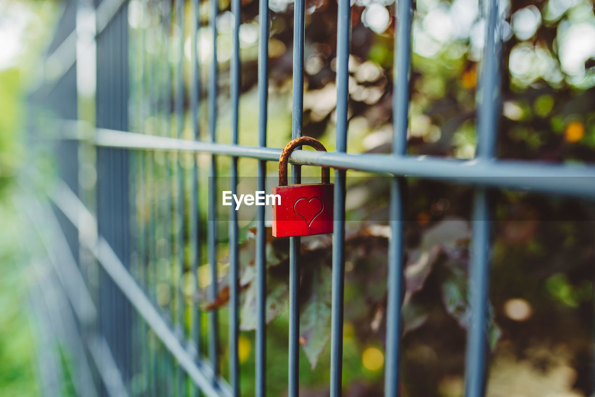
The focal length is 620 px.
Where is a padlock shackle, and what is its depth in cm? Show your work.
Pixel: (291, 149)
Endpoints: (279, 164), (326, 150)
Span in pixels = sqrt((326 - 279)^2 + (164 - 150)^2) = 49 px
Actual span ≈ 3.0 cm
Depth = focal length * actual span / span in pixels = 620 * 3.0 / 49 = 38.0 cm
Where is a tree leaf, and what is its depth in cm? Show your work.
Pixel: (316, 315)
Endpoints: (312, 367), (321, 265)
Span in pixels = sqrt((321 - 312)^2 + (367 - 265)^2) = 102 px
Actual span ≈ 7.1 cm
Depth = focal length * actual span / span in pixels = 620 * 7.1 / 102 = 43.2 cm
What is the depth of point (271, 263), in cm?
46.1
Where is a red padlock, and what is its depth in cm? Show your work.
Pixel: (302, 199)
Endpoints: (302, 235), (303, 136)
Span in pixels = sqrt((303 - 302)^2 + (235 - 136)^2) = 99 px
Actual span ≈ 6.0 cm
Depth = focal length * actual span / span in pixels = 620 * 6.0 / 99 = 37.6 cm
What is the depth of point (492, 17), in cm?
28.5
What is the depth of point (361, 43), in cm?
63.3
